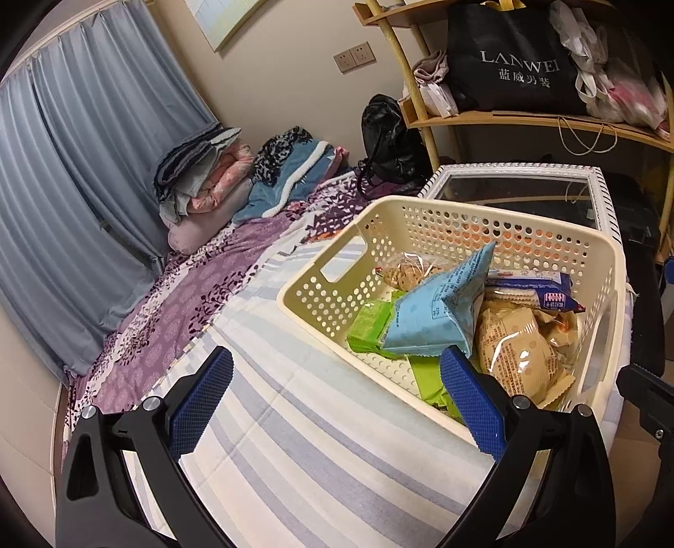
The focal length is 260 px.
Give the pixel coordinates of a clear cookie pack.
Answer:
(407,274)

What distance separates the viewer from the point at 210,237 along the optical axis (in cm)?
123.7

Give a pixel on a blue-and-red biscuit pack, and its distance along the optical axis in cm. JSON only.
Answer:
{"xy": [534, 291], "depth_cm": 15.8}

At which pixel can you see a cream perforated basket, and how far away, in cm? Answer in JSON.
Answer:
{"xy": [319, 304], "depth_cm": 29.3}

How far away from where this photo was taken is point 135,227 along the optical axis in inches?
44.56

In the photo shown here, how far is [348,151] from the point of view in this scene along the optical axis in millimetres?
1136

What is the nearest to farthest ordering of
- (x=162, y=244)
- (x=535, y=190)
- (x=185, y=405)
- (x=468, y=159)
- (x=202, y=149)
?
1. (x=185, y=405)
2. (x=535, y=190)
3. (x=468, y=159)
4. (x=202, y=149)
5. (x=162, y=244)

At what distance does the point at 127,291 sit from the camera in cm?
113.6

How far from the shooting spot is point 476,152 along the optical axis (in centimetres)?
75.1

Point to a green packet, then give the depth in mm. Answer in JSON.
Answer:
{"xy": [369, 329], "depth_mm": 280}

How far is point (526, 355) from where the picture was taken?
0.12 meters

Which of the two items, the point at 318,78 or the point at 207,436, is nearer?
the point at 207,436

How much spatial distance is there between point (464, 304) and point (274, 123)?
4.772 ft

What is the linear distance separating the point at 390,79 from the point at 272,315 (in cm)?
91.2

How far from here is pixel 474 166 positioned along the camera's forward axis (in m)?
0.51

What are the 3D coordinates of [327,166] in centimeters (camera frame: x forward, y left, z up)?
(112.1, 3.3, 50.7)

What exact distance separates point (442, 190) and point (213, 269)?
2.846 feet

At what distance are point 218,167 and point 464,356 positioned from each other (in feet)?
4.57

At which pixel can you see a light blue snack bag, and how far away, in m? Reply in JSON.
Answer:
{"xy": [438, 312], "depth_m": 0.140}

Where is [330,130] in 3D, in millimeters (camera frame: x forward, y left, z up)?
(1096, 16, 694)

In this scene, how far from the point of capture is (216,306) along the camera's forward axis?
742 millimetres

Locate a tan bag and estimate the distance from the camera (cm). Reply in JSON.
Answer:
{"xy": [514, 353], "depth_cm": 13.0}

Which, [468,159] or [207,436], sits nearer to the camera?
[207,436]
